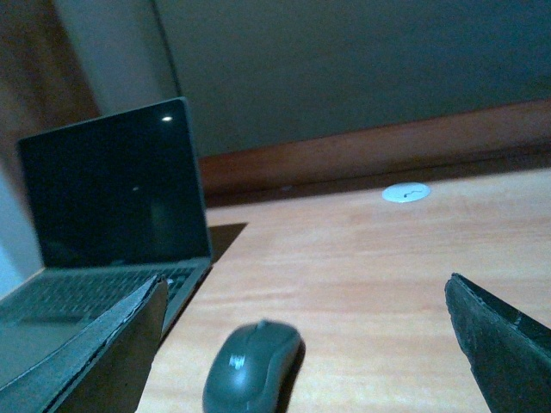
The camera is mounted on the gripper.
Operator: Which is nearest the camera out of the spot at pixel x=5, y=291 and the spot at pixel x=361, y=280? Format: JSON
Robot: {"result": "spot at pixel x=361, y=280"}
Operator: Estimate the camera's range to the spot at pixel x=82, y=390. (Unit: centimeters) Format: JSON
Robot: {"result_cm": 6.3}
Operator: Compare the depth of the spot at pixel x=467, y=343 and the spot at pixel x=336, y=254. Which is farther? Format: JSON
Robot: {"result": "spot at pixel x=336, y=254"}
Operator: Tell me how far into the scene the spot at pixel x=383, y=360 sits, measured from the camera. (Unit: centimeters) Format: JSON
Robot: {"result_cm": 25.4}
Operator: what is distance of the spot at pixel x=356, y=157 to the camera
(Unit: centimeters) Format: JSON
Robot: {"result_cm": 58.1}
